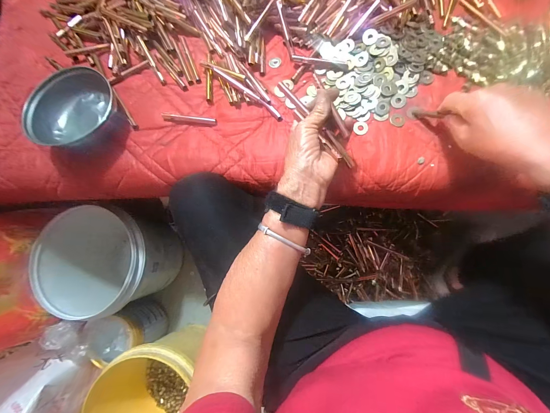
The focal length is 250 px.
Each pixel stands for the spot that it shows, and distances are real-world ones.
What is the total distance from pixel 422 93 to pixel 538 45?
0.558 ft

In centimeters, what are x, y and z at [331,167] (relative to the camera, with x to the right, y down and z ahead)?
(6.9, -4.8, 30.3)

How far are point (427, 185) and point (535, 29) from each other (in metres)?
0.29

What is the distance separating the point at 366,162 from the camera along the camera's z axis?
363mm

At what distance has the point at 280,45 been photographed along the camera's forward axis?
420mm

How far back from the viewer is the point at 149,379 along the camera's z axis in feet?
2.50

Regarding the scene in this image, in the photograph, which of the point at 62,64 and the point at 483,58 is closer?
the point at 483,58

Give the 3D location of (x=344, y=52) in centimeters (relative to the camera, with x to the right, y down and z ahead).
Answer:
(11.1, -24.8, 39.6)

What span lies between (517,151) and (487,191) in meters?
0.14

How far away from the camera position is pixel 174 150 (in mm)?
394

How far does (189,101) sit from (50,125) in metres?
0.22

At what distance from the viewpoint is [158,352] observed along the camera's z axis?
0.56 metres

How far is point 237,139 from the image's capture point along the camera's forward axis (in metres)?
0.39

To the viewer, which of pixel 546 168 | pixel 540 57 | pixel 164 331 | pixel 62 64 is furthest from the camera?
pixel 164 331

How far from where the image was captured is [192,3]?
0.43 m

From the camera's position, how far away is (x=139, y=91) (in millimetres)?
425

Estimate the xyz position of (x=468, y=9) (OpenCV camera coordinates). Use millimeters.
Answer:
(307, -313, 392)

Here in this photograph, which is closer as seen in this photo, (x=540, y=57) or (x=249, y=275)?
(x=249, y=275)

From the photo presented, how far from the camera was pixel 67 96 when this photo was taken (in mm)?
406

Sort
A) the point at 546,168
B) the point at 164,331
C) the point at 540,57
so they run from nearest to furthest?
the point at 546,168 < the point at 540,57 < the point at 164,331

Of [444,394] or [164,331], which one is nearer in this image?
[444,394]

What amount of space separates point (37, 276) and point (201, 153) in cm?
57.0

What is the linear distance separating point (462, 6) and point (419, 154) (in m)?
0.26
